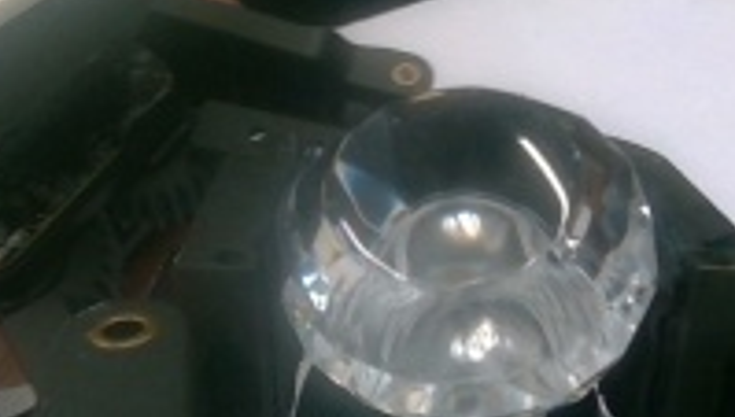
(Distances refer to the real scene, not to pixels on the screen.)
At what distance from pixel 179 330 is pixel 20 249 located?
0.06m

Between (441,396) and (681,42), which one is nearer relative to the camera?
(441,396)

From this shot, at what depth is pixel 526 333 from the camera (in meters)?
0.07

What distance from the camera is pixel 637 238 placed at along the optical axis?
0.246 ft

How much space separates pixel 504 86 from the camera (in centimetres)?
40.0

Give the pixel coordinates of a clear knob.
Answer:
[467, 256]

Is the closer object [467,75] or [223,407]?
[223,407]

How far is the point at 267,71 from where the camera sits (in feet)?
0.47

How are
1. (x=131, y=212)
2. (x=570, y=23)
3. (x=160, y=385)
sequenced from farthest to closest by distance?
(x=570, y=23), (x=131, y=212), (x=160, y=385)

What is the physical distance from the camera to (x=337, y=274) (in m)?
0.07

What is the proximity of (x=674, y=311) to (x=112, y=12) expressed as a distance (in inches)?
3.70

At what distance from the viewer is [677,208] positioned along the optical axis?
0.259 ft

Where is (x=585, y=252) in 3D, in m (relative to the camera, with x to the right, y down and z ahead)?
(0.020, 0.004, 0.074)

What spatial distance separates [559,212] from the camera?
2.99 inches

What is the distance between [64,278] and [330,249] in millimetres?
69

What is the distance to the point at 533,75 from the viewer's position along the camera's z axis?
40.5 cm

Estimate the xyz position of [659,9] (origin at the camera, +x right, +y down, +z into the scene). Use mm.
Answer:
(160, -109, 435)
